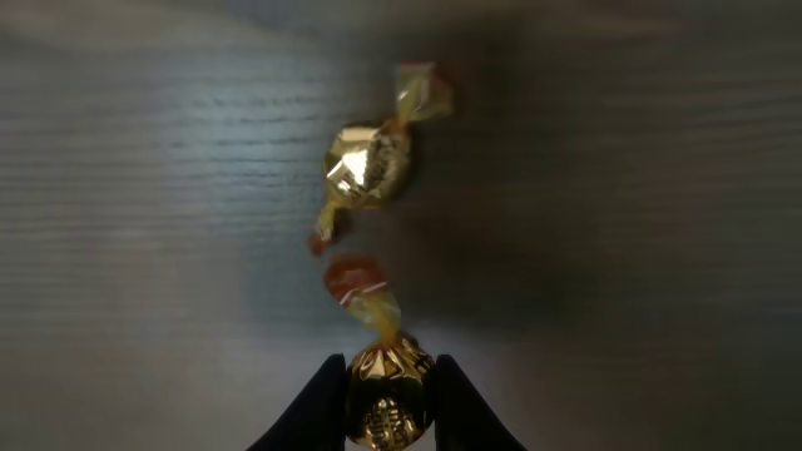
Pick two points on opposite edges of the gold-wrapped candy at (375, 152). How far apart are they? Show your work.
Real size ≈ 5.3 cm
Endpoints: (318, 216), (441, 80)
Size in the image = √((441 - 318)² + (216 - 80)²) = 183 px
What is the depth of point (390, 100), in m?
0.116
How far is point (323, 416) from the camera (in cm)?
6.8
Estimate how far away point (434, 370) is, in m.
0.089
